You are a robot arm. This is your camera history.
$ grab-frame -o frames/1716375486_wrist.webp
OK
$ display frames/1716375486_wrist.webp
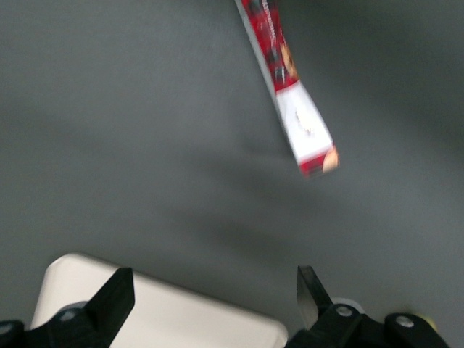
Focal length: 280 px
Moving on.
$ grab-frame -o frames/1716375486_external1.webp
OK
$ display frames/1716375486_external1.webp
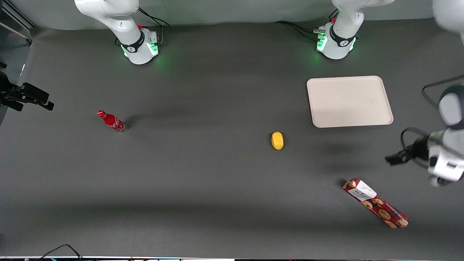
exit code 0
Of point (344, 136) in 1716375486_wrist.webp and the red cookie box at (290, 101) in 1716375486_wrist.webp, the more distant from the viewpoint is point (344, 136) in 1716375486_wrist.webp.
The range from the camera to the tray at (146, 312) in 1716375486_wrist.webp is 431 mm.
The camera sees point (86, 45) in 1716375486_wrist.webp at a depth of 365 mm.
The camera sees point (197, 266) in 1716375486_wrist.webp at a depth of 420 mm.
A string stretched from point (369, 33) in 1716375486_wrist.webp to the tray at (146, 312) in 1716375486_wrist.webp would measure 503 mm.
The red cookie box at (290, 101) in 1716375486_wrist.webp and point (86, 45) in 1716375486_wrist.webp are 276 mm apart.
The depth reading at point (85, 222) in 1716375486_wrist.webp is 408 mm.
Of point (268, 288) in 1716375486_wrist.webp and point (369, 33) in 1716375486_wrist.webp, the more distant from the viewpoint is point (268, 288) in 1716375486_wrist.webp.
